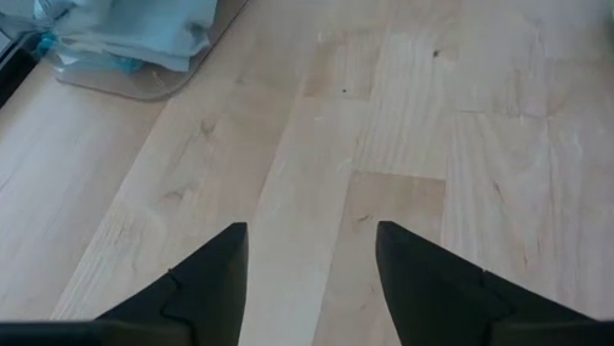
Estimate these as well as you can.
Query: Is pixel <251, 83> farther from the camera than pixel <523, 97>? Return a boolean.
Result: true
Query: For my depth test, please say which of pixel <257, 216> and pixel <151, 307> is the farther object.
Result: That would be pixel <257, 216>.
Query: Which has the larger distance to the camera, pixel <119, 100> or pixel <500, 101>?
Result: Pixel <119, 100>.
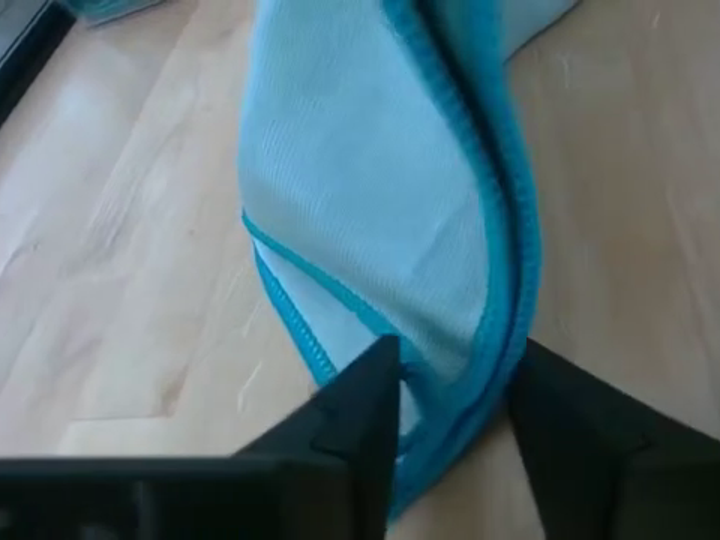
Query: Is pixel <311, 147> farther from the camera than pixel <522, 465>? Return a boolean.
Result: true
Query: For my depth test, please say which of pixel <549, 243> and pixel <53, 183> is the farther object.
Result: That would be pixel <53, 183>.
